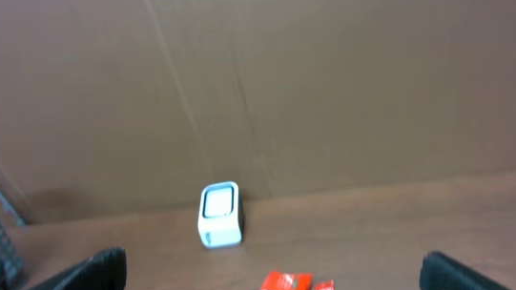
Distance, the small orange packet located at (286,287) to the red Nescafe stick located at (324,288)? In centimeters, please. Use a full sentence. Measured point to point, the small orange packet located at (286,287) and the red Nescafe stick located at (324,288) are 6.9 cm apart.
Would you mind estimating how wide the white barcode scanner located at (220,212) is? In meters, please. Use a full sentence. The span of the white barcode scanner located at (220,212) from edge to edge is 0.098 m.
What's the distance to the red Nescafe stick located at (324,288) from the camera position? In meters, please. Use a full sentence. The camera is separated from the red Nescafe stick located at (324,288) by 0.522 m.
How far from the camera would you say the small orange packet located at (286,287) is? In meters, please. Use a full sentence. In camera coordinates, the small orange packet located at (286,287) has a depth of 0.502 m.
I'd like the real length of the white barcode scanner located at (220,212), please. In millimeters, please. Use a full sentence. The estimated length of the white barcode scanner located at (220,212) is 144 mm.
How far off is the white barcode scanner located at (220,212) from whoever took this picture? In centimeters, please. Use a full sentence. Looking through the camera, the white barcode scanner located at (220,212) is about 67.5 cm away.
